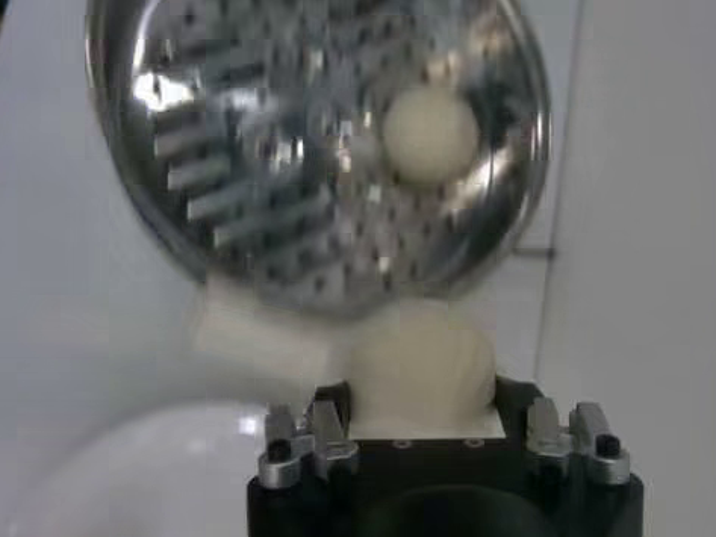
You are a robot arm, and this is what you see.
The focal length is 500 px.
Out of the point at (321, 186) and the point at (301, 442), the one further from the camera is the point at (321, 186).
Of the two, the held baozi at (421, 366) and the steamer tray at (295, 159), the one nearest the camera is the held baozi.
Depth comparison of the point at (105, 395) and the point at (625, 498): the farther is the point at (105, 395).
Measured from the camera, the point at (618, 129) is 566 mm away.
Comparing the point at (31, 120) with the point at (224, 321), the nearer to the camera is the point at (224, 321).
